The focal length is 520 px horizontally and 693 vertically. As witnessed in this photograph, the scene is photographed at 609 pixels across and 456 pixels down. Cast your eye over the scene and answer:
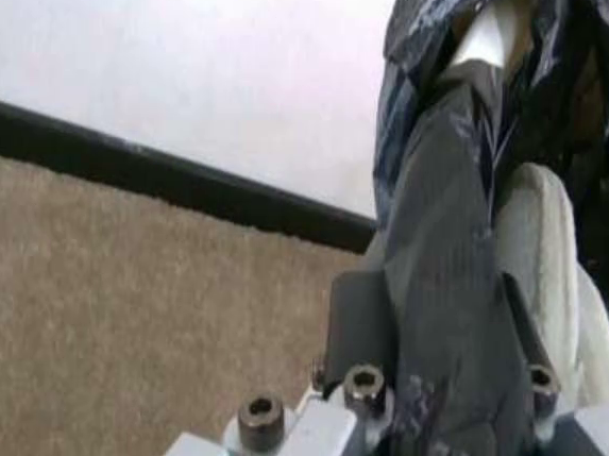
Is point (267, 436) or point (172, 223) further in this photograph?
point (172, 223)

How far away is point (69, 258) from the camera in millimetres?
521

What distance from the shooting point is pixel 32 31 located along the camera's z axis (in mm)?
448

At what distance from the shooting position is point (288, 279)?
2.001ft

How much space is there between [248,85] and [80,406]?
0.849 feet

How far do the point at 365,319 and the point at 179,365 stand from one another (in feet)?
1.442

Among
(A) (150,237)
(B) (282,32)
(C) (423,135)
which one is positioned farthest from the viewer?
(A) (150,237)

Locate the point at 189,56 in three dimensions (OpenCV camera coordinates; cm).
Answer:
(-9.6, -10.9, 46.3)

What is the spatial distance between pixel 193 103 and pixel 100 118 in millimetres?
91

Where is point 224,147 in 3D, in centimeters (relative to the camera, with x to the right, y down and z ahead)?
(-7.9, -6.1, 54.6)

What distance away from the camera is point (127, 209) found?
565mm

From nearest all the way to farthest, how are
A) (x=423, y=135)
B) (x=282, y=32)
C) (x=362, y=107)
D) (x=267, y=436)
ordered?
(x=267, y=436), (x=423, y=135), (x=282, y=32), (x=362, y=107)

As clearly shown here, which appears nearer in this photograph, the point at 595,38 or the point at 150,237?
the point at 595,38

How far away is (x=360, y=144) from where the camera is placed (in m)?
0.539

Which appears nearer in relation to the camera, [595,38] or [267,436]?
[267,436]

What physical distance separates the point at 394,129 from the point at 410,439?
0.227 feet

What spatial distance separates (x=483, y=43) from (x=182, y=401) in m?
0.439

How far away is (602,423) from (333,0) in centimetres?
37.5

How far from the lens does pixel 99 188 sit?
0.562 metres

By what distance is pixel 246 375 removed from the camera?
54.1 centimetres

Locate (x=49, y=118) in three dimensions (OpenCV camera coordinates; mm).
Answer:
(-236, -76, 518)

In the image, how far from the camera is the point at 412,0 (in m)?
0.135

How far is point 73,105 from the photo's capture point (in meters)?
0.508
